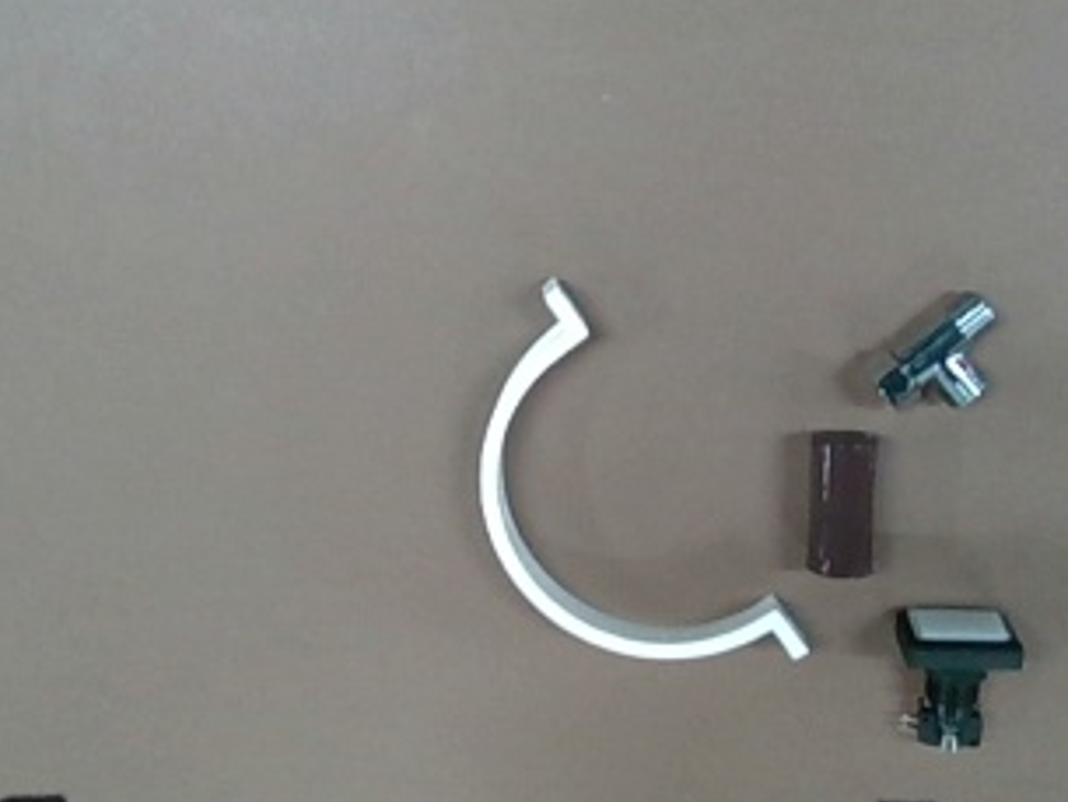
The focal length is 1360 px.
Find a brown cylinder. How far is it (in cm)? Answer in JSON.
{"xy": [845, 457], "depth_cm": 58.6}
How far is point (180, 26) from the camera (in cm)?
59.5
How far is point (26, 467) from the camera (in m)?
0.631
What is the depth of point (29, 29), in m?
0.599
